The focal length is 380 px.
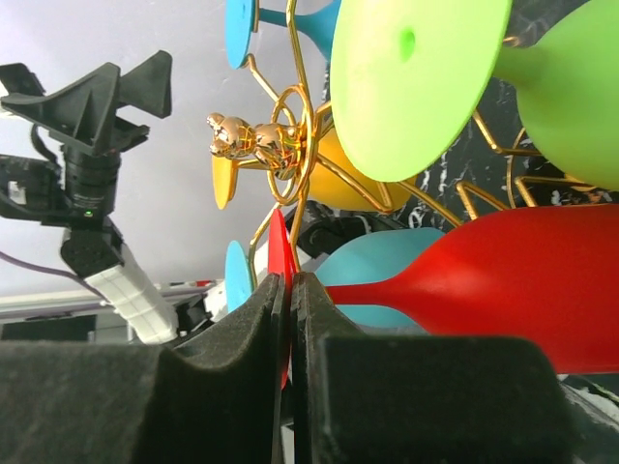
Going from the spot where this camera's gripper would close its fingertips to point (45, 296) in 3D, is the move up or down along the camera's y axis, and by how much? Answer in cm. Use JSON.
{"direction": "down", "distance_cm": 10.8}

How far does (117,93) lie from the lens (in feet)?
1.166

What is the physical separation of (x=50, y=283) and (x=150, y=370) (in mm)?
909

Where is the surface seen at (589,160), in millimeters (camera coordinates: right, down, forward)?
(100, -27, 135)

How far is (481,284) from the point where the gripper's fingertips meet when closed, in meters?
0.078

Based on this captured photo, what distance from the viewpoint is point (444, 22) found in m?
0.081

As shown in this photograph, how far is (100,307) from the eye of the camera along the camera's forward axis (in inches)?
31.78

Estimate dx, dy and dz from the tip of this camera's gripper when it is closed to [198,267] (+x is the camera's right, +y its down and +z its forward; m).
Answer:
(-0.260, 0.060, 0.766)

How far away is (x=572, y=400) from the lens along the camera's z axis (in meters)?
0.030

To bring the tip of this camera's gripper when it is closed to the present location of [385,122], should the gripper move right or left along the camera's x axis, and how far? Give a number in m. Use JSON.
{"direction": "right", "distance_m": 0.028}

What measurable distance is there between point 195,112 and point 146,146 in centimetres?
12.2

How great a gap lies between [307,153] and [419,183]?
15.03 inches

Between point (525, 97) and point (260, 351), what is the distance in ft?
0.405

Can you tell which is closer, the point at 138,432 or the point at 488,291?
the point at 138,432

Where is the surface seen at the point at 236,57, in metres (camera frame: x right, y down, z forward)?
(-0.051, -0.123, 0.260)

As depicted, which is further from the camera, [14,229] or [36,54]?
[14,229]

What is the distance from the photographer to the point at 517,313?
15.1cm

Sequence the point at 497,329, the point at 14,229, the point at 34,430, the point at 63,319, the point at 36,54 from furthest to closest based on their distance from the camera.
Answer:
1. the point at 63,319
2. the point at 14,229
3. the point at 36,54
4. the point at 497,329
5. the point at 34,430

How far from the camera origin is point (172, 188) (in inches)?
32.39

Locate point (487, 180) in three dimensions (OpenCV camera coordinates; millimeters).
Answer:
(204, -64, 435)

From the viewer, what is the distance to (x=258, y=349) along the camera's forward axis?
79 mm

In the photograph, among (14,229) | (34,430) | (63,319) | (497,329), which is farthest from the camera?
(63,319)

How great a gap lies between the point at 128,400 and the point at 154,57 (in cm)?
47.8

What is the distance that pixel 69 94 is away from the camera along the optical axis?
35.4cm

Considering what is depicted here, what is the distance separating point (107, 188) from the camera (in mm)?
455

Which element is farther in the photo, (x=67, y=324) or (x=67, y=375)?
(x=67, y=324)
